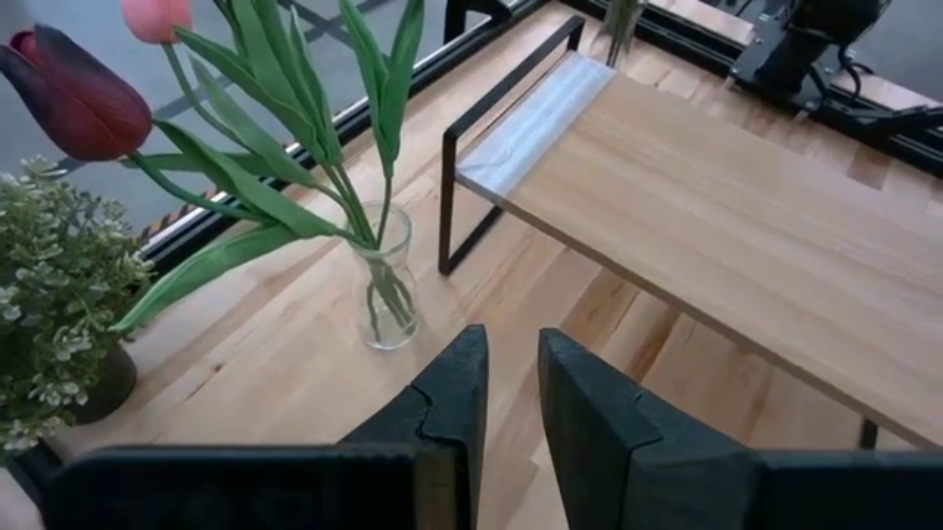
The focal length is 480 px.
[request] if the hand moves 0.075 meters straight ahead, does it still fall short of the green stem seen at (257, 218)
Yes or no?
[reply] yes
[request] Which direction, left or right, aligns the end effector with the green stem seen at (257, 218)?
[reply] left
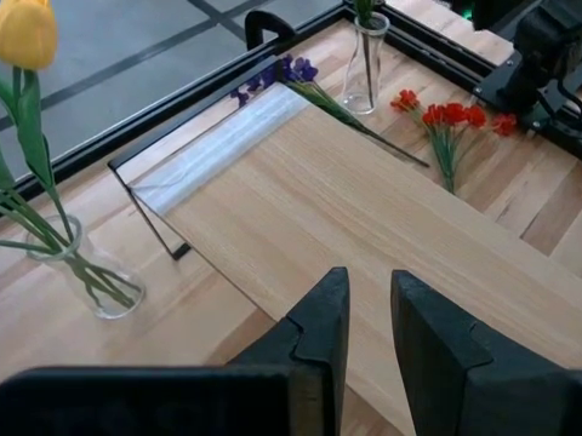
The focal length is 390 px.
[request] if the hand moves 0.1 meters straight ahead, does it still fall short of the yellow tulip
Yes or no?
[reply] yes
[request] Which direction, left or right, aligns the end effector with the yellow tulip?
[reply] left
